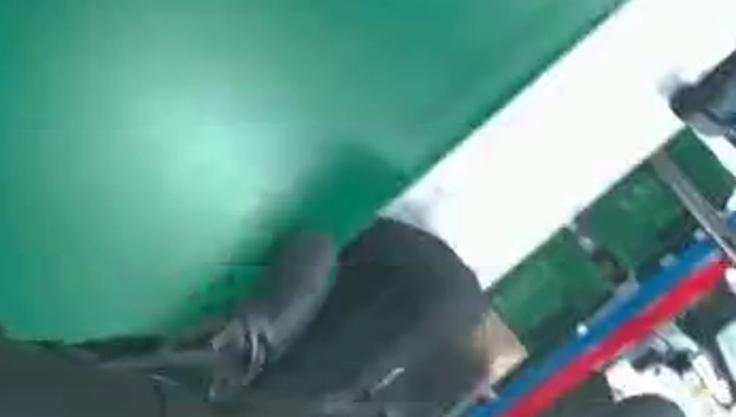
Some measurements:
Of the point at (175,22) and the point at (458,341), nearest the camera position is the point at (175,22).
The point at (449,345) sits 85 cm from the camera.
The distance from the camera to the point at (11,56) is 37 cm.
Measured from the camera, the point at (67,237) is 50 cm away.
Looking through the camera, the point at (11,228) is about 46 cm away.
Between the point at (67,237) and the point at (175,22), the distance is 15 cm.
